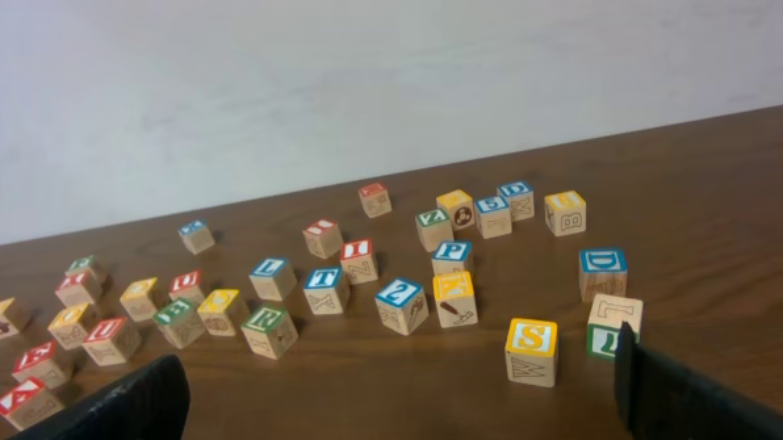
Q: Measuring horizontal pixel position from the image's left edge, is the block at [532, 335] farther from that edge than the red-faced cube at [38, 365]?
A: yes
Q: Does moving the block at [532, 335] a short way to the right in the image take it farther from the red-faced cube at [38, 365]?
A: yes
